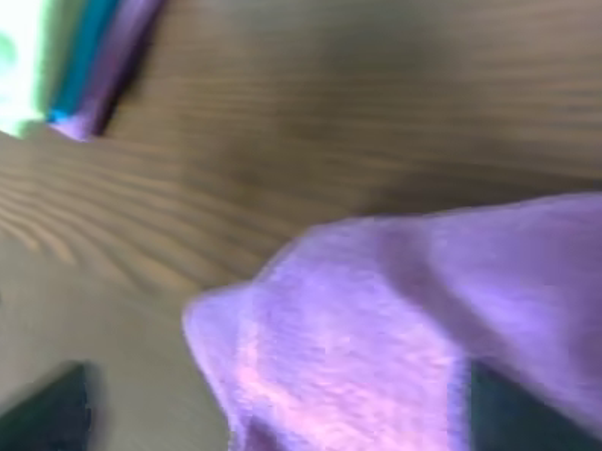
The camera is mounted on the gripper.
Query: Quick check: how far is the point at [148, 299] from the point at [288, 157] in cm? Leave out the unit.
Result: 12.0
Query: Quick check: how far is the point at [327, 52] from the point at [417, 258] in cm? Leave out the unit.
Result: 14.1
Query: Quick check: how far is the point at [423, 394] from the point at [601, 400] in cm? Leave out the unit.
Result: 4.3
Query: From where this photo was taken, how far away is the point at [288, 157] in cm? Leave out the unit.
Result: 24.7
Query: Estimate depth: the point at [417, 258]. Give it in cm. Leave out the unit.
Result: 14.8
Query: depth check: the point at [601, 400] vs the point at [140, 154], which is farther
Result: point at [140, 154]
Query: What's the depth to the point at [148, 299] in cm? Leave out the unit.
Result: 28.5
